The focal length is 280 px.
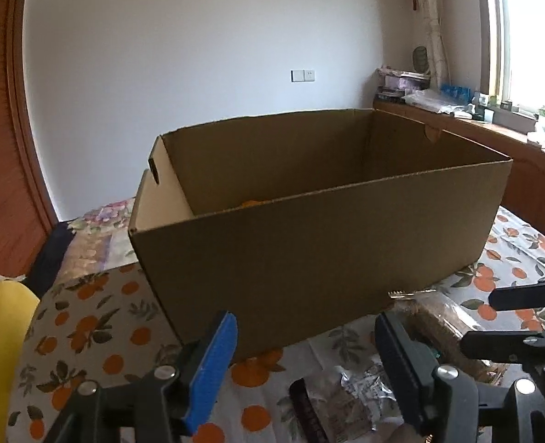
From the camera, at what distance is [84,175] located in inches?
64.68

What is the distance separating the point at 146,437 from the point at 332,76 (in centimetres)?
215.2

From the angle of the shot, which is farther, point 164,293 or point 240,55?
point 240,55

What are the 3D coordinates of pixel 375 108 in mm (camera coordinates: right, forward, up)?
(775, 1987, 903)

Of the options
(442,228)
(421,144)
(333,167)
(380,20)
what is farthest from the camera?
(380,20)

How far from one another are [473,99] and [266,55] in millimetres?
1395

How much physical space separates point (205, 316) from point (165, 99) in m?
1.815

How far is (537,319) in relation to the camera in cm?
16.3

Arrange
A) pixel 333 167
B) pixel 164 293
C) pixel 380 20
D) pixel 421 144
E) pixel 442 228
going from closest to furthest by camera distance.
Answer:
1. pixel 164 293
2. pixel 442 228
3. pixel 421 144
4. pixel 333 167
5. pixel 380 20

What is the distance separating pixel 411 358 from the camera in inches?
2.84

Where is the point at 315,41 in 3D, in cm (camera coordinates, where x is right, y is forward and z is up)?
(25.6, 167.6, 127.1)

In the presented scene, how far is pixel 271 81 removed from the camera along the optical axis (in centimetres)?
175.6

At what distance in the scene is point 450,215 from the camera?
184 millimetres

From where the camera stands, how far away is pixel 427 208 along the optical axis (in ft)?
0.550

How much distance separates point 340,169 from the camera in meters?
0.399

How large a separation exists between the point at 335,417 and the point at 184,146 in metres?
0.311

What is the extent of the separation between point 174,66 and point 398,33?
1.696m

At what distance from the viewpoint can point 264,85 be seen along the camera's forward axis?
1758mm

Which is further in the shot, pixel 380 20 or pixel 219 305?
pixel 380 20

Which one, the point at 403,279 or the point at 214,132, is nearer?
the point at 403,279

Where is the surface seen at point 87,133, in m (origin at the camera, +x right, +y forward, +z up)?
(-1.250, 1.528, 0.602)

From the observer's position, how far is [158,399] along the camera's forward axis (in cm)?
6.4

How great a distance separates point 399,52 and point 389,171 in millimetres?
2142
